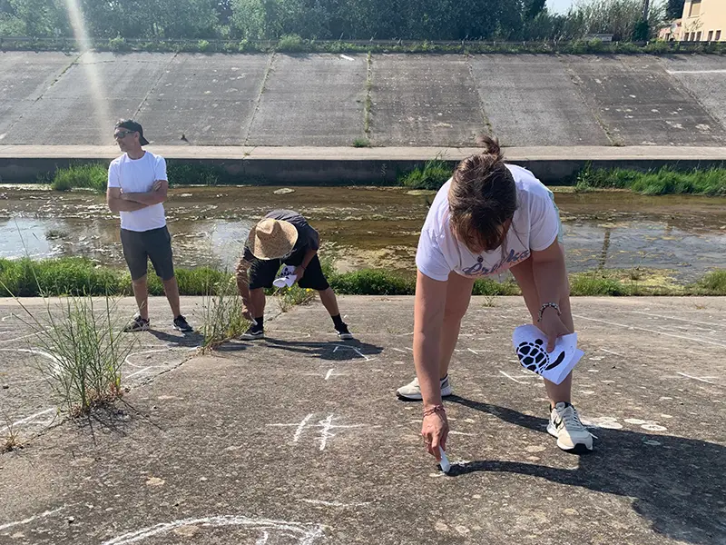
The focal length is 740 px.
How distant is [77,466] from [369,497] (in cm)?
129

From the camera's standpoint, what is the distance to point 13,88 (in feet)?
87.2

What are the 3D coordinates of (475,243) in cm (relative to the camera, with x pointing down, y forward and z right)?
(-11, 273, 42)

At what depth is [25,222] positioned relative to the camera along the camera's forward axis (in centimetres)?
1512

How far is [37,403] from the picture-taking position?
405cm

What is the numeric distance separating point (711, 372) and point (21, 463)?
4055 millimetres

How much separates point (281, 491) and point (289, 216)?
3453 millimetres

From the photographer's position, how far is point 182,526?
8.97 feet

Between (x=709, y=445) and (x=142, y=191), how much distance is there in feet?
15.9

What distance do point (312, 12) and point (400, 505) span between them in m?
33.4

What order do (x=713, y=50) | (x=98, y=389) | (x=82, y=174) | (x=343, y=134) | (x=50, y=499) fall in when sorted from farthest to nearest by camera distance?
1. (x=713, y=50)
2. (x=343, y=134)
3. (x=82, y=174)
4. (x=98, y=389)
5. (x=50, y=499)

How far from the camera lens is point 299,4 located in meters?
34.0

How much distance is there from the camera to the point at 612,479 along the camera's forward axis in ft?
10.2

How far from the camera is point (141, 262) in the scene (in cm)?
659

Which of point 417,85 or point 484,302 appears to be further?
point 417,85

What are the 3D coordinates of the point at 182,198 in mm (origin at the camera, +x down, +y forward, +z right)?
(-1797, 17938, -4376)

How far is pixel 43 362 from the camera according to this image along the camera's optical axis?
15.9ft

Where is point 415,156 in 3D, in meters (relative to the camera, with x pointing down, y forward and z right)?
(-3.27, 20.86, 1.47)

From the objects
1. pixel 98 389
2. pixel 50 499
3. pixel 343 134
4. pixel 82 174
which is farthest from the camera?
pixel 343 134

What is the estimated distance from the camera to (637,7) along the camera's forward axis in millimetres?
35688

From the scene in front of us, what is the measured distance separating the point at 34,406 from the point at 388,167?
16.4 meters

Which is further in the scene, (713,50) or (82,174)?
(713,50)

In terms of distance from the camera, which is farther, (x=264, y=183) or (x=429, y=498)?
(x=264, y=183)
